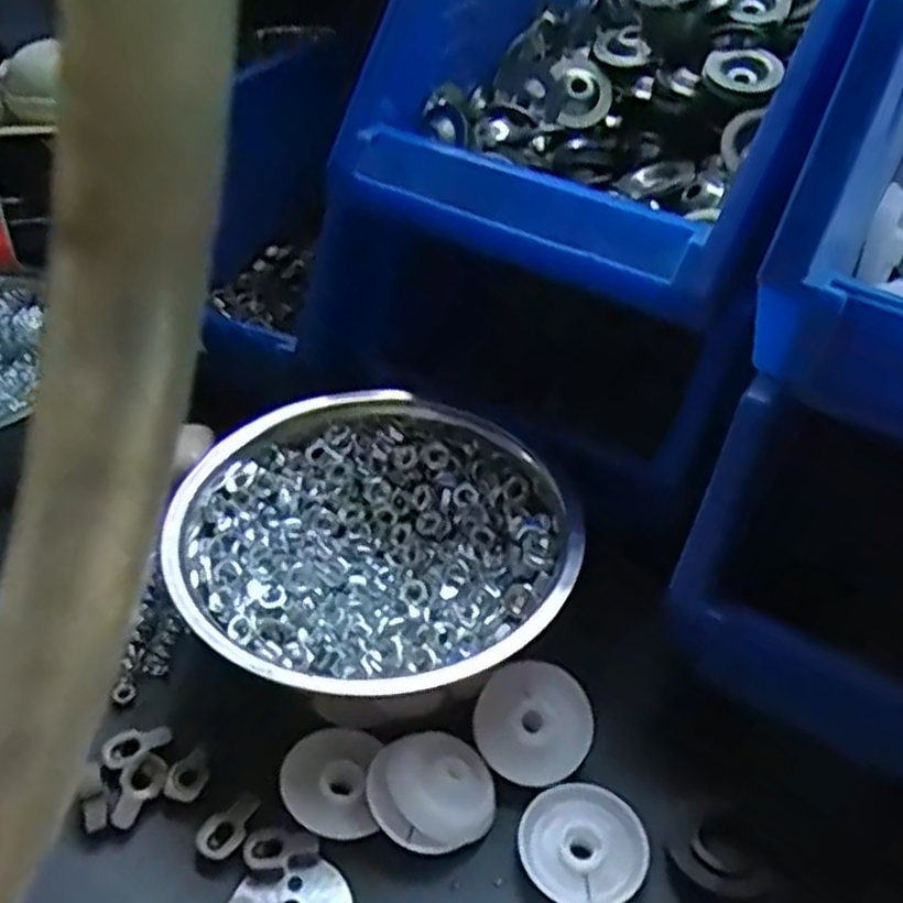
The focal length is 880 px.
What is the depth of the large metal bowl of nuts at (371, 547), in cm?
41.6
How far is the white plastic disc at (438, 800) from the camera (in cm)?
36.1
